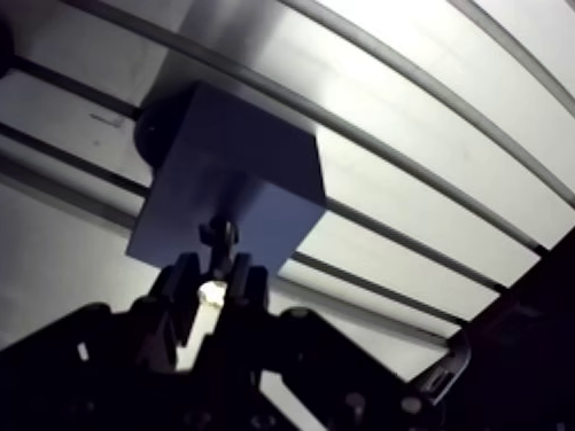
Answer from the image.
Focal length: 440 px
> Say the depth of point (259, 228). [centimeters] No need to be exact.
Close to 20 cm.
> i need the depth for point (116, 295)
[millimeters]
318 mm from the camera.
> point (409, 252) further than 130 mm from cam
yes
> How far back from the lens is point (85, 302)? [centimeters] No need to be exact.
32 cm or so.
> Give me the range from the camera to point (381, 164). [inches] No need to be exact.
The camera is 10 in from point (381, 164).
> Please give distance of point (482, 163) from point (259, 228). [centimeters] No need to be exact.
They're about 16 cm apart.
